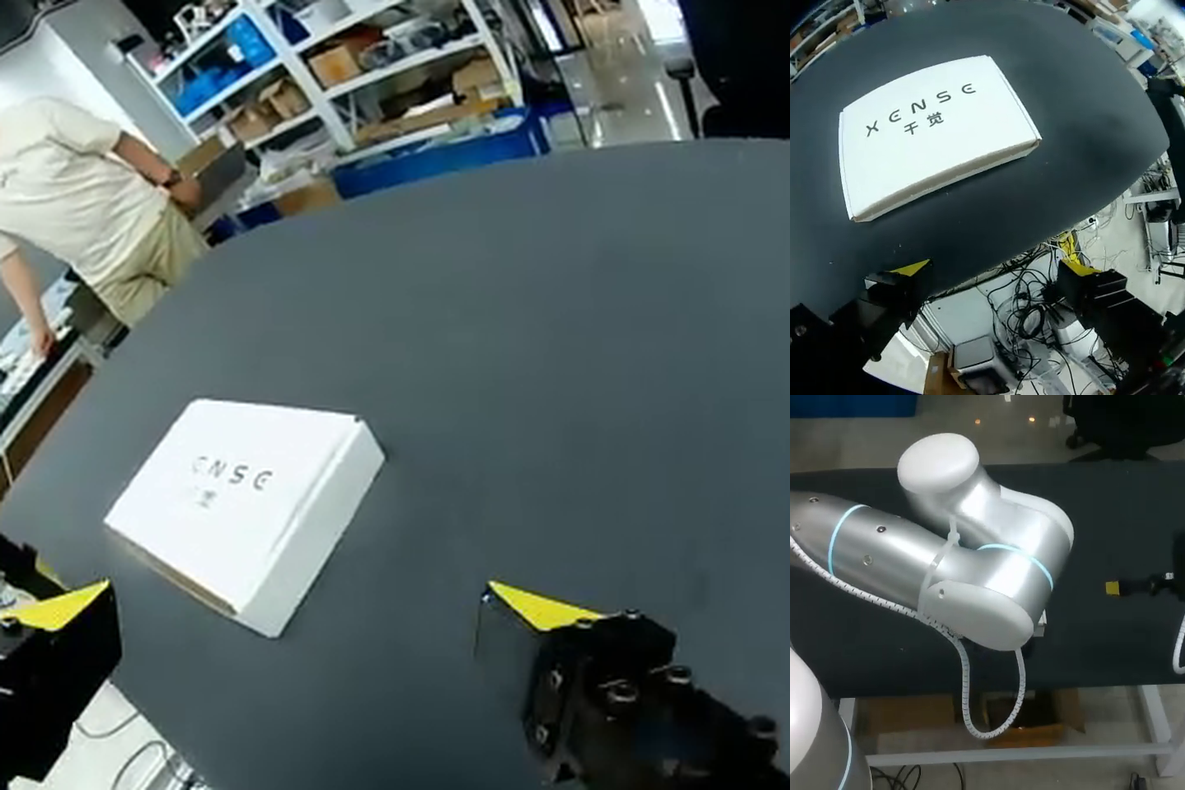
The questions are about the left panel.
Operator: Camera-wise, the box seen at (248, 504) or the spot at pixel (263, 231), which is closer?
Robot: The box seen at (248, 504)
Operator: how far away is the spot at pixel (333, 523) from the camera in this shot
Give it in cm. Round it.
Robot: 29 centimeters
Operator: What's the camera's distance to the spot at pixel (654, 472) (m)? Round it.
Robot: 0.24 meters
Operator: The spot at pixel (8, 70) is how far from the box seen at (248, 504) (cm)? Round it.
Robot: 425 centimeters
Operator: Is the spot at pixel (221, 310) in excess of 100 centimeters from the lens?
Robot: No
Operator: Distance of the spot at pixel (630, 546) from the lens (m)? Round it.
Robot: 0.22 meters
